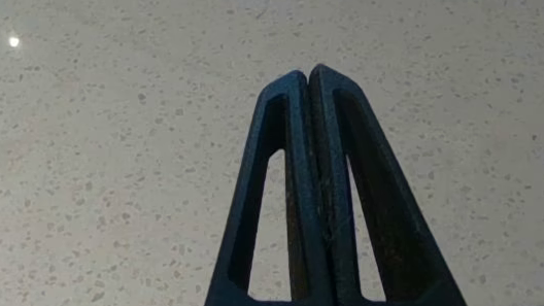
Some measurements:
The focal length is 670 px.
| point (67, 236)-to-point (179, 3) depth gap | 10 centimeters. |
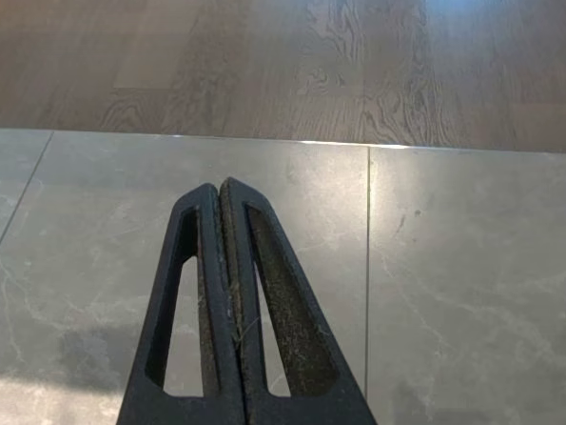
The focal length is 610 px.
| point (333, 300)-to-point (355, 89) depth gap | 32 centimeters. |
